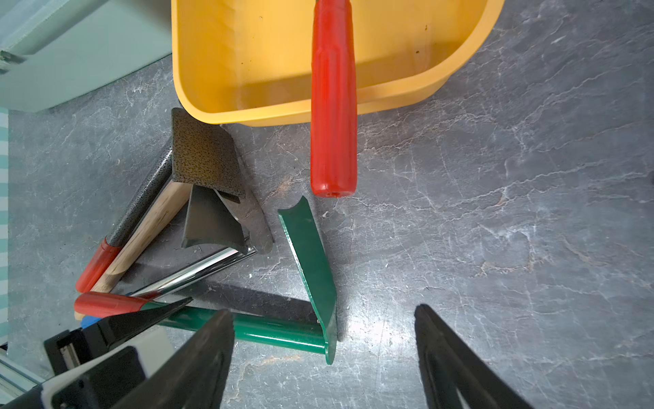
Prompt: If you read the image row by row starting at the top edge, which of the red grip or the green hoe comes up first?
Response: The red grip

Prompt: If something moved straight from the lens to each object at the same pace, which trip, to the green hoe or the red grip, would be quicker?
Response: The red grip

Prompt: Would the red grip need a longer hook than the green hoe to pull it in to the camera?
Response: No

